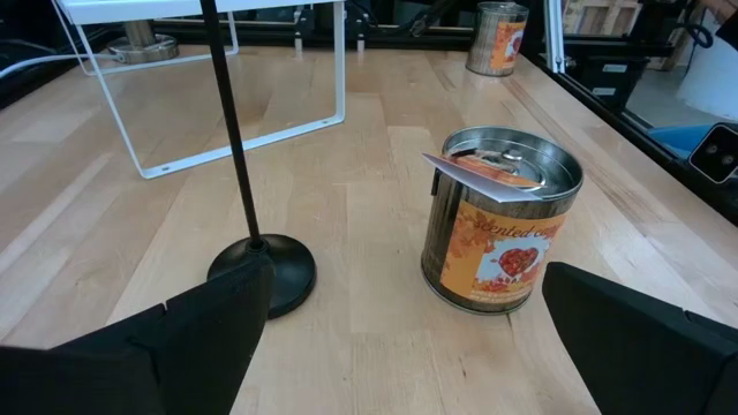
Tip to tip, the labelled can measures about 112 mm.
Width-wise, the labelled can comes in at 70 mm.
